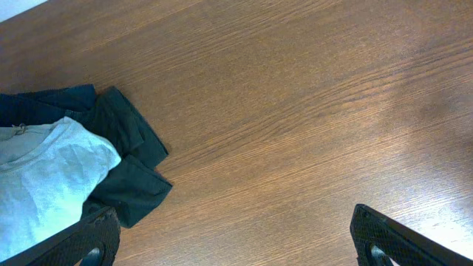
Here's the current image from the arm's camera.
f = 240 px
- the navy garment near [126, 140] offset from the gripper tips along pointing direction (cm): 27.5
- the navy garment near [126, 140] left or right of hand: left
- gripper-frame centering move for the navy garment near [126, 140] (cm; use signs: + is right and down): [-18.1, 11.1]
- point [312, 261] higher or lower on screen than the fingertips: lower
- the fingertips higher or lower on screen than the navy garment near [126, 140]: lower
